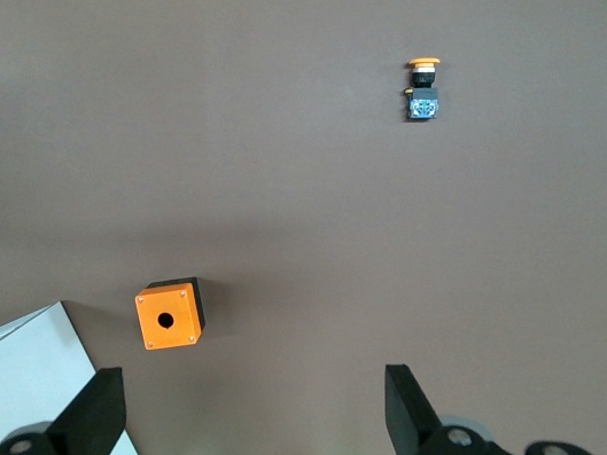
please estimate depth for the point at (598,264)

64.5 centimeters.

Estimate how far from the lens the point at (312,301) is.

65.5 centimeters.

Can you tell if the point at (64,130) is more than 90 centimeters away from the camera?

No.

